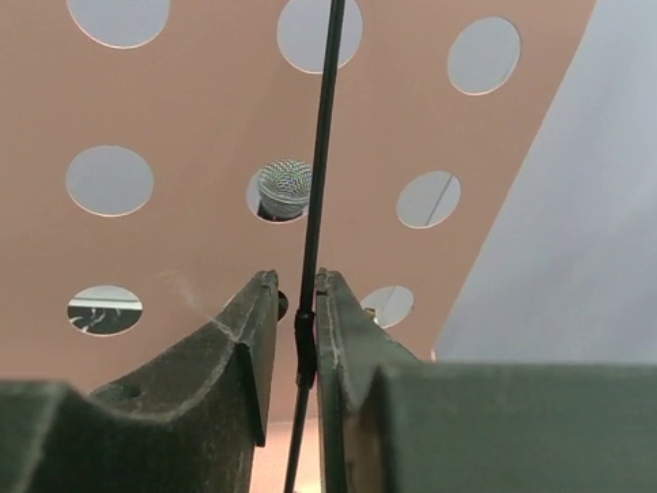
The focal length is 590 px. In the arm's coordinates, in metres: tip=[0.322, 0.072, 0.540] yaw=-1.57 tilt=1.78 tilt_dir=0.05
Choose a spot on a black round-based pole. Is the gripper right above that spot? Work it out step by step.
Black round-based pole: pixel (312, 247)
Going straight down, the gripper lands at: (292, 283)
Error right in the picture ≈ 0.002 m
Error up in the picture ≈ 0.000 m
Picture right, in the arm's axes = (cos(yaw), sin(yaw)) = (cos(-1.57), sin(-1.57)) = (0.001, -1.000)
Picture up, in the arm's axes = (-sin(yaw), cos(yaw)) = (1.000, 0.001)
Move = error right * picture right + error up * picture up = 0.002 * (0.001, -1.000) + 0.000 * (1.000, 0.001) = (0.000, -0.002) m
Target = tip + move = (0.322, 0.072) + (0.000, -0.002) = (0.322, 0.070) m
Length of the move = sqrt(0.000^2 + (-0.002)^2) = 0.002 m
Lined up (within 0.02 m)? 0.002 < 0.02, so yes
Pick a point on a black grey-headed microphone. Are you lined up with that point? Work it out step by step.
Black grey-headed microphone: pixel (284, 176)
Going straight down, the gripper lands at: (292, 283)
Error right in the picture ≈ -0.007 m
Error up in the picture ≈ 0.021 m
Picture right, in the arm's axes = (cos(yaw), sin(yaw)) = (cos(-1.57), sin(-1.57)) = (0.001, -1.000)
Picture up, in the arm's axes = (-sin(yaw), cos(yaw)) = (1.000, 0.001)
Move = error right * picture right + error up * picture up = -0.007 * (0.001, -1.000) + 0.021 * (1.000, 0.001) = (0.021, 0.007) m
Target = tip + move = (0.322, 0.072) + (0.021, 0.007) = (0.343, 0.079) m
Length of the move = sqrt(0.021^2 + 0.007^2) = 0.022 m
Lined up (within 0.02 m)? 0.022 >= 0.02, so no
